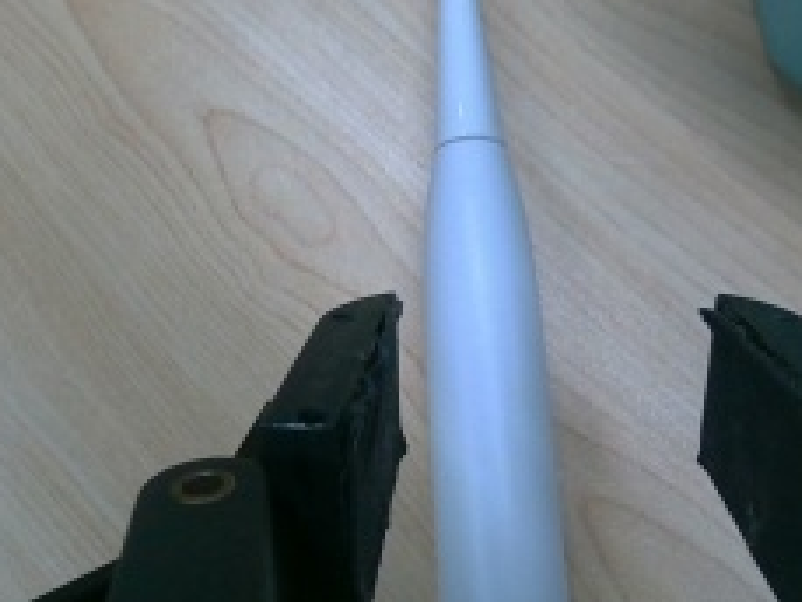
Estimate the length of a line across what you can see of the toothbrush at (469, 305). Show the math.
True size: about 2.2 cm
Opposite edges: (428, 309), (536, 301)
Size in pixels = sqrt((536 - 428)^2 + (309 - 301)^2) = 108 px
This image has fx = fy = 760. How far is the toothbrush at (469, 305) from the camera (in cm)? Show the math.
Depth = focal length * true size / size in pixels = 760 * 2.2 / 108 = 15.5 cm
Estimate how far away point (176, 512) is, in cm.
6.4
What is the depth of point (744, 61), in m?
0.184
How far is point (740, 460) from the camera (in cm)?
8.9
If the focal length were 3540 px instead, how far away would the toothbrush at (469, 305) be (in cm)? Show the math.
Depth = focal length * true size / size in pixels = 3540 * 2.2 / 108 = 72.1 cm
